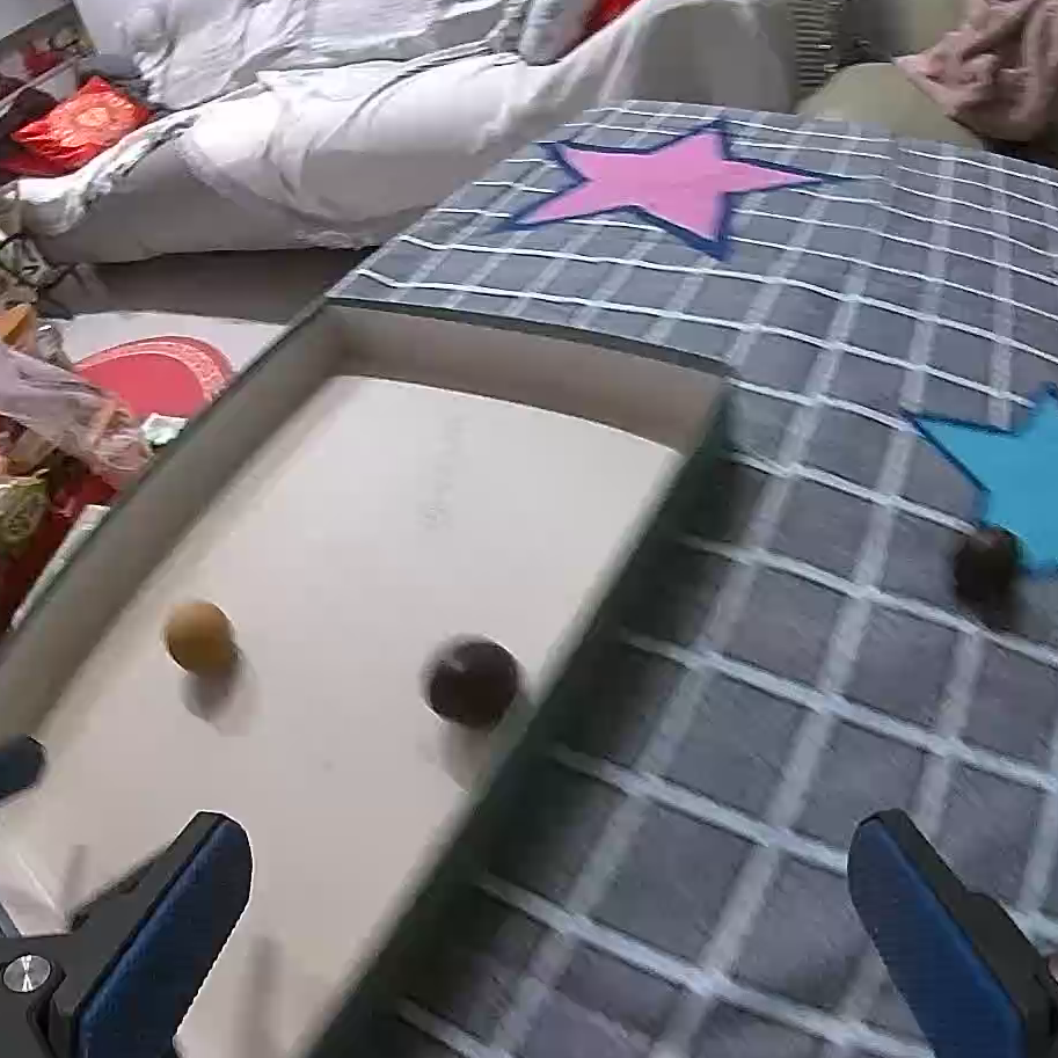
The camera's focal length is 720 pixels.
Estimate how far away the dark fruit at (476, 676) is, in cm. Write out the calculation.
Actual size ≈ 2.7 cm
Endpoints: (443, 720), (501, 645)
Size in the image = sqrt((501 - 443)^2 + (720 - 645)^2) = 95 px
Depth = focal length * actual size / size in the image = 720 * 2.7 / 95 = 20.5 cm
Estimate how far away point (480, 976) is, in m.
0.171
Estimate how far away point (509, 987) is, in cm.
16.8
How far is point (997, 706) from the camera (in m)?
0.183
